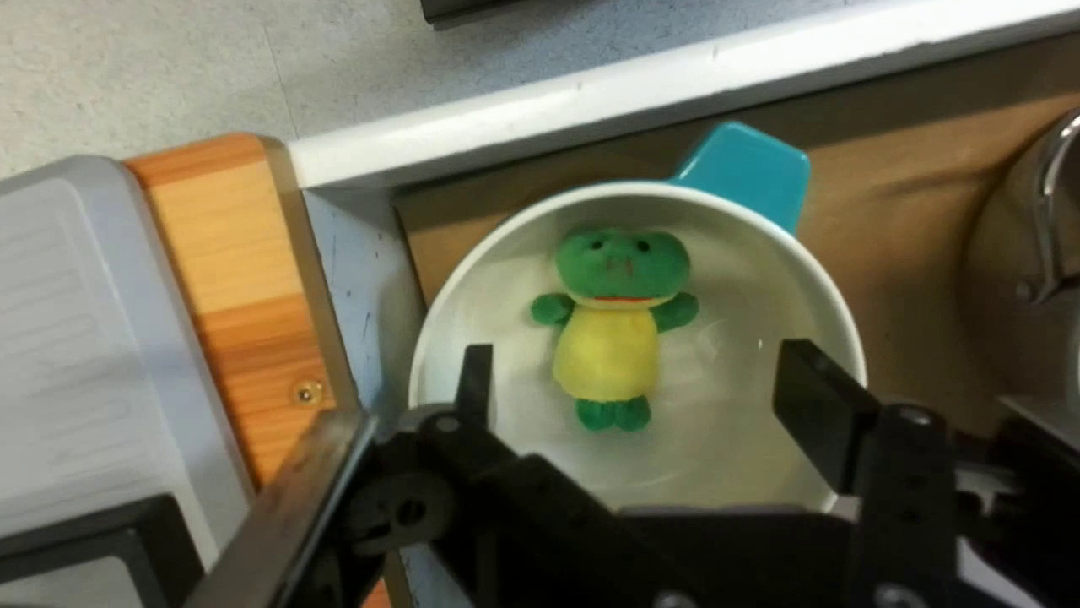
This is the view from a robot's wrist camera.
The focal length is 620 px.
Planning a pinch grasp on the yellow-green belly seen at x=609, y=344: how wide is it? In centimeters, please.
3.3 cm
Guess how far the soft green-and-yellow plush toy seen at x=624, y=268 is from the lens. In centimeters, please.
18.2 cm
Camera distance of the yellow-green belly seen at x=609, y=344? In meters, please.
0.195 m
